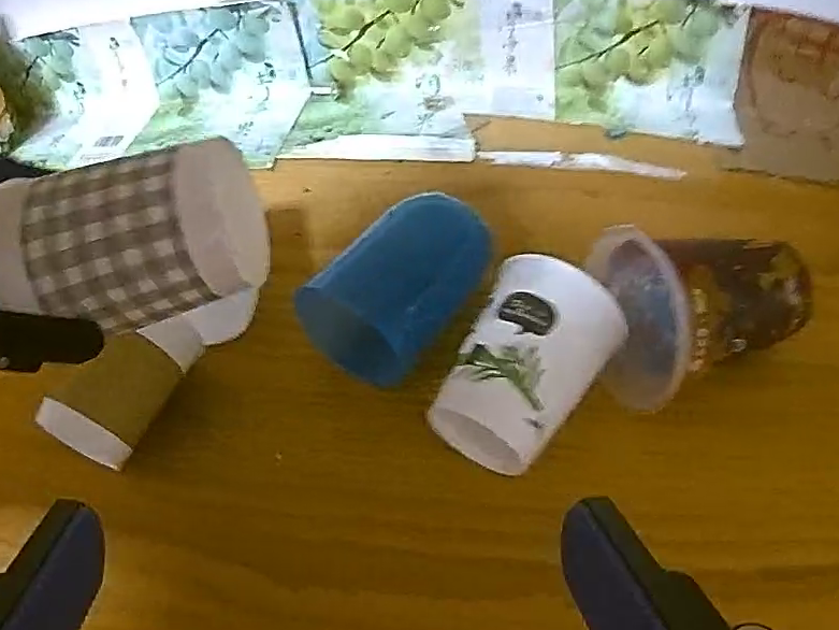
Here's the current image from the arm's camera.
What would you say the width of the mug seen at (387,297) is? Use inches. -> 2.5
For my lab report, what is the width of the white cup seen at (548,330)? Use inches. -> 2.3
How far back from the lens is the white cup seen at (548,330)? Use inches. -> 11.0
